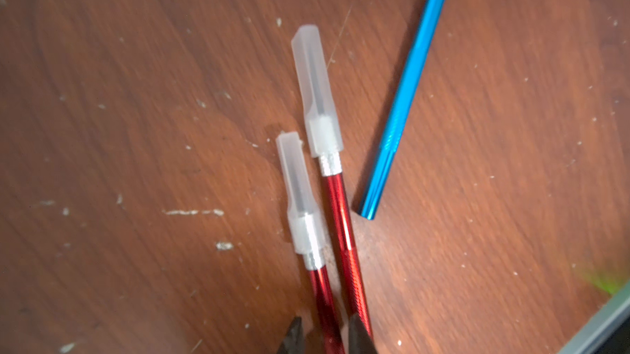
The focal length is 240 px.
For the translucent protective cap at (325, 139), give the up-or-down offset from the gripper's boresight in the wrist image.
64 millimeters up.
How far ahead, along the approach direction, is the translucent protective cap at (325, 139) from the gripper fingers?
26 millimeters.
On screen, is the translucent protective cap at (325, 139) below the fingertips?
No.
